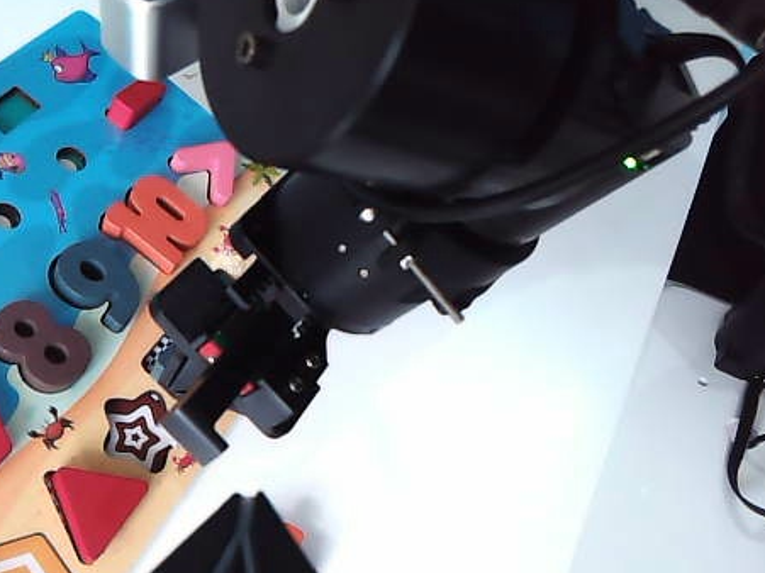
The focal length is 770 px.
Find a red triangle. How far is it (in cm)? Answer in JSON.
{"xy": [95, 502], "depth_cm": 33.3}
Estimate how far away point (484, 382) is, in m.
0.436
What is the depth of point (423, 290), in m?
0.202
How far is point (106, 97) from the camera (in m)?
0.434
